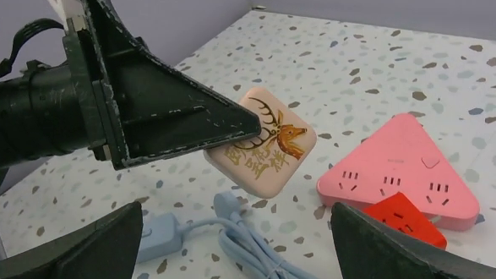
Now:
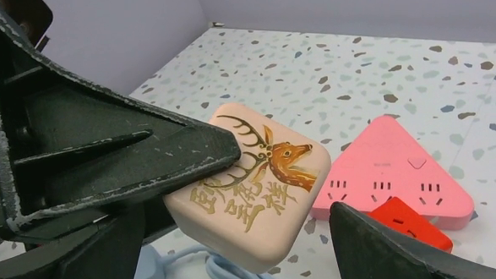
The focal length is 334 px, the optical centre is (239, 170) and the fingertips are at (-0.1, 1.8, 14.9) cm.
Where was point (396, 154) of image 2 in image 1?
[411, 152]
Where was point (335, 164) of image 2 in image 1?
[351, 155]
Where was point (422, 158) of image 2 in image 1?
[435, 158]
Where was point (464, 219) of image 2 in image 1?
[467, 221]
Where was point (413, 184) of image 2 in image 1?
[422, 183]
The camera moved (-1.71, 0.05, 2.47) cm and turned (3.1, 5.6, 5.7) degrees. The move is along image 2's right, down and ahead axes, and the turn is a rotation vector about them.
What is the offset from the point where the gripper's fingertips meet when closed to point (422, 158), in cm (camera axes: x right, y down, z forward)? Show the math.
Match in image 1: (435, 158)
Lens distortion: small
Without the rotation = (435, 158) rotated by (-3.1, -5.6, -5.7) degrees = (392, 159)
Disparity in x = 392 − 422 = -30 px
Pixels from centre = 392 − 239 = 153 px
Depth = (focal length × move right − pixels from centre × move ahead) ÷ disparity = (334 × (-1.71) − 153 × 2.47) ÷ (-30) = (-571.14 − 377.91) ÷ (-30) = -949.05 ÷ (-30) = 31.6 cm
Right of the camera ≈ 17.5 cm
Down from the camera ≈ -1.2 cm
Offset = (right, down, depth) − fingertips = (17.5, -1.2, 31.6) − (-0.1, 1.8, 14.9) = (17.6, -3.0, 16.7) cm
Between the fingers? no
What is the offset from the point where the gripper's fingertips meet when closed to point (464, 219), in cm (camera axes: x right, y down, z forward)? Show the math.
Match in image 1: (467, 221)
Lens distortion: small
Without the rotation = (467, 221) rotated by (-3.1, -5.6, -5.7) degrees = (428, 216)
Disparity in x = 428 − 464 = -36 px
Pixels from centre = 428 − 239 = 189 px
Depth = (focal length × move right − pixels from centre × move ahead) ÷ disparity = (334 × (-1.71) − 189 × 2.47) ÷ (-36) = (-571.14 − 466.83) ÷ (-36) = -1037.97 ÷ (-36) = 28.8 cm
Right of the camera ≈ 19.7 cm
Down from the camera ≈ 4.3 cm
Offset = (right, down, depth) − fingertips = (19.7, 4.3, 28.8) − (-0.1, 1.8, 14.9) = (19.8, 2.5, 13.9) cm
Between the fingers? no
